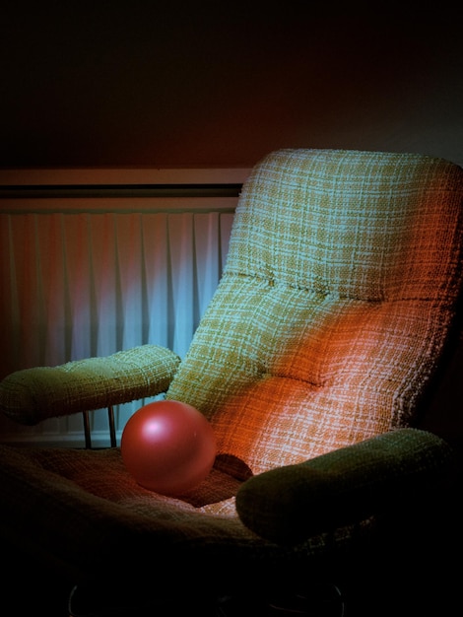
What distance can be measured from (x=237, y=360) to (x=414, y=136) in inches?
36.2

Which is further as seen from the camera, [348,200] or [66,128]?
[66,128]

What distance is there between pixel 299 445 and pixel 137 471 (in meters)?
0.32

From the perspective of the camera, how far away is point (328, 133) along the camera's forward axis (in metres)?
2.07

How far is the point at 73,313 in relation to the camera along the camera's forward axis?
211cm

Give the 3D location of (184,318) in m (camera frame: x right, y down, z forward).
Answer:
(-0.14, 0.03, 2.11)

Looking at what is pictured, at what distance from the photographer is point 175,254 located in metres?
2.09

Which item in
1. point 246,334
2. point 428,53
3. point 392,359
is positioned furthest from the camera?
point 428,53

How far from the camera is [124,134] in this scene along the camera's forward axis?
82.4 inches

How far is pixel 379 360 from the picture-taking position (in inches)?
54.1

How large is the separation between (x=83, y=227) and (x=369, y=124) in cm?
87

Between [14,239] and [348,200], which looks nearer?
[348,200]

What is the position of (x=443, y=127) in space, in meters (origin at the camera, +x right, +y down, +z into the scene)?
(0.60, -0.51, 2.05)

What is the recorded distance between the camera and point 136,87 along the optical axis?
200 centimetres

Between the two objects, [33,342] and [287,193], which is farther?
[33,342]

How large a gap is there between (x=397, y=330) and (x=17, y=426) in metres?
1.27

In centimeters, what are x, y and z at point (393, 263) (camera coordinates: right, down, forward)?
(32, -9, 145)

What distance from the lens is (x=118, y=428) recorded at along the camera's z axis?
7.16ft

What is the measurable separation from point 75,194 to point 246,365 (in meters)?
0.77

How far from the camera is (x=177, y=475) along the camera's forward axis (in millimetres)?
1329

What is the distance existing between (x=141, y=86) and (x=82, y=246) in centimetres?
48

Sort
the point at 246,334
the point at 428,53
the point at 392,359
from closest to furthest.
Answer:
the point at 392,359 → the point at 246,334 → the point at 428,53

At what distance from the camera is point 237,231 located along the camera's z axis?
5.51ft
